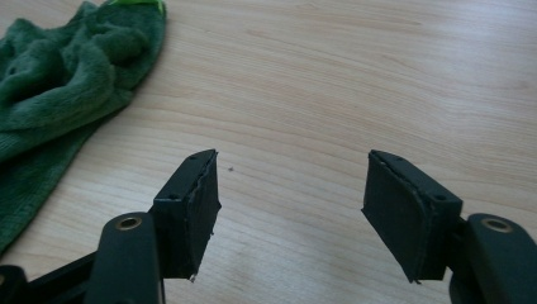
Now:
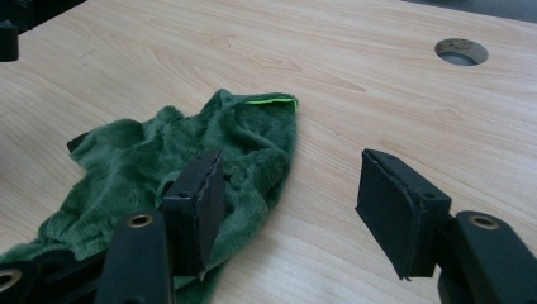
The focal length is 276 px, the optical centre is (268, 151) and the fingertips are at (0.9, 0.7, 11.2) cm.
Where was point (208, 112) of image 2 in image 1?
[73, 26]
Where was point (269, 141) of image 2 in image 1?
[128, 30]
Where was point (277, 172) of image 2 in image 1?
[130, 44]
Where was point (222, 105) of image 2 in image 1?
[84, 13]
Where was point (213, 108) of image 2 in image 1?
[79, 22]
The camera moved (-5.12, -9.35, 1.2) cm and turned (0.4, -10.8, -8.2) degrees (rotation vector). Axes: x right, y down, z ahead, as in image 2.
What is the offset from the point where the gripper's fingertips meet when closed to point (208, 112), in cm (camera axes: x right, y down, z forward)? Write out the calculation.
In image 1: (73, 26)
Lens distortion: small
Corrected for the turn = (73, 26) rotated by (-0.4, 10.8, 8.2) degrees = (160, 20)
Parallax in y = 20 - 112 = -92 px
Pixels from centre = 20 - 151 = -131 px
Depth = (focal length · move down - pixels from centre · move ahead) / parallax = (276 · (-9.35) - (-131) · 1.2) / (-92) = (-2580.6 - (-157.2)) / (-92) = -2423.4 / (-92) = 26.3 cm
Right of the camera = (x - centre x) · depth / focal length = (208 - 268) · 26.3 / 276 = -5.7 cm
Down from the camera = (y - centre y) · depth / focal length = (112 - 151) · 26.3 / 276 = -3.7 cm
From the fingertips = (right, down, depth) - fingertips = (-5.7, -3.7, 26.3) - (0.9, 0.7, 11.2) = (-6.6, -4.4, 15.1) cm
Between the fingers? no
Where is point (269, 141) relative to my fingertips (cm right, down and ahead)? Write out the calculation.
In image 1: (128, 30)
Lens distortion: small
Corrected for the turn = (128, 30) rotated by (-0.4, 10.8, 8.2) degrees = (205, 26)
Parallax in y = 26 - 141 = -115 px
Pixels from centre = 26 - 151 = -125 px
Depth = (focal length · move down - pixels from centre · move ahead) / parallax = (276 · (-9.35) - (-125) · 1.2) / (-115) = (-2580.6 - (-150)) / (-115) = -2430.6 / (-115) = 21.1 cm
Right of the camera = (x - centre x) · depth / focal length = (269 - 268) · 21.1 / 276 = 0.1 cm
Down from the camera = (y - centre y) · depth / focal length = (141 - 151) · 21.1 / 276 = -0.8 cm
From the fingertips = (right, down, depth) - fingertips = (0.1, -0.8, 21.1) - (0.9, 0.7, 11.2) = (-0.8, -1.5, 9.9) cm
Between the fingers? no
